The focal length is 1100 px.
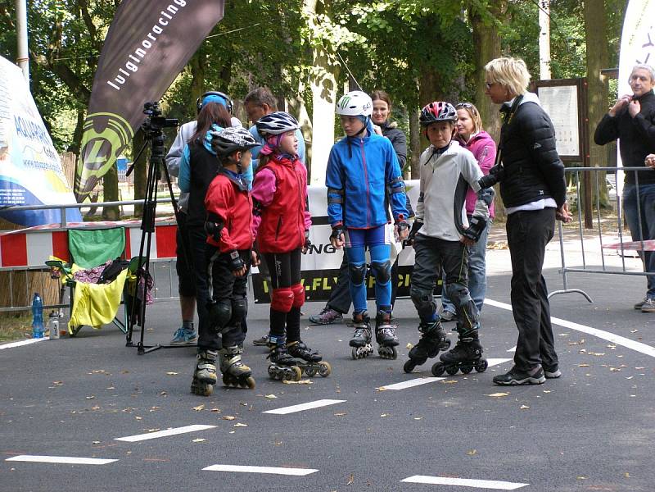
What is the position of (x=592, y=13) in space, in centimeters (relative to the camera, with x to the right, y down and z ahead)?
(648, -568, 2683)

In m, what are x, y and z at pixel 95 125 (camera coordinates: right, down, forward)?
(-3.16, -1.65, 14.95)

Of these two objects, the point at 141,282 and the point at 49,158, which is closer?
the point at 141,282

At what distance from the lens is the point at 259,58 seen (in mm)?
32906

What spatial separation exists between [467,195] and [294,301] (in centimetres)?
151

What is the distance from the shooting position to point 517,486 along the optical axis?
4809mm

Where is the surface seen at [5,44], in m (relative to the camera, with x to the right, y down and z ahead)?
(-8.41, -5.25, 28.64)

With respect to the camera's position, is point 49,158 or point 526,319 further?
point 49,158

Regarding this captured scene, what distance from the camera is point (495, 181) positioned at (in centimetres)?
722

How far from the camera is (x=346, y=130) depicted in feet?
28.2

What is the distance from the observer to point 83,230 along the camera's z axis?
10.9 m

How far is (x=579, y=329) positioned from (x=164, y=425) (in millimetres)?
4537

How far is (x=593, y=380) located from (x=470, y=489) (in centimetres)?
276

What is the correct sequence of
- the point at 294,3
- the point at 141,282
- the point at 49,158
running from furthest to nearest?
the point at 294,3 → the point at 49,158 → the point at 141,282

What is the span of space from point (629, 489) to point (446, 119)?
3.59m

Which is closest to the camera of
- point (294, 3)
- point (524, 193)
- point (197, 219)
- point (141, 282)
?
point (524, 193)

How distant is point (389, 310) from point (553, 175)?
1.97 metres

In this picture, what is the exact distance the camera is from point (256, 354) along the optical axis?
29.5ft

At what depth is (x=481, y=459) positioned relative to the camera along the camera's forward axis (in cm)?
531

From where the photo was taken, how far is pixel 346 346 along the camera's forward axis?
923cm

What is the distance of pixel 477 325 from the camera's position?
25.0 feet

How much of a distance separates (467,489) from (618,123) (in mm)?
6990

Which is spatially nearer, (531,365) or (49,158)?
(531,365)
